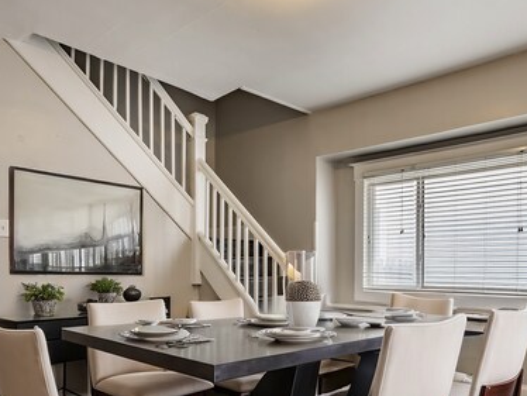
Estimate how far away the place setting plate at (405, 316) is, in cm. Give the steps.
Opposite edges: (384, 315), (422, 315)
True size ≈ 19.4 cm
Size in pixels = 422 - 384 = 38 px
Focal length ≈ 470 px
Distance from the camera = focal length · true size / size in pixels = 470 · 19.4 / 38 = 239.9 cm
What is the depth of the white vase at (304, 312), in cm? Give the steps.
Opposite edges: (287, 311), (320, 311)
True size ≈ 14.9 cm
Size in pixels = 320 - 287 = 33 px
Distance from the camera = focal length · true size / size in pixels = 470 · 14.9 / 33 = 212.2 cm
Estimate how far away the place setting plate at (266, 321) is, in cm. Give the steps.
Opposite edges: (240, 322), (287, 321)
True size ≈ 23.2 cm
Size in pixels = √((287 - 240)² + (322 - 321)²) = 47 px
Distance from the camera = focal length · true size / size in pixels = 470 · 23.2 / 47 = 232.0 cm
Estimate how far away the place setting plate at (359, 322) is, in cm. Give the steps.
Opposite edges: (334, 320), (383, 323)
True size ≈ 23.6 cm
Size in pixels = √((383 - 334)² + (323 - 320)²) = 49 px
Distance from the camera = focal length · true size / size in pixels = 470 · 23.6 / 49 = 226.4 cm
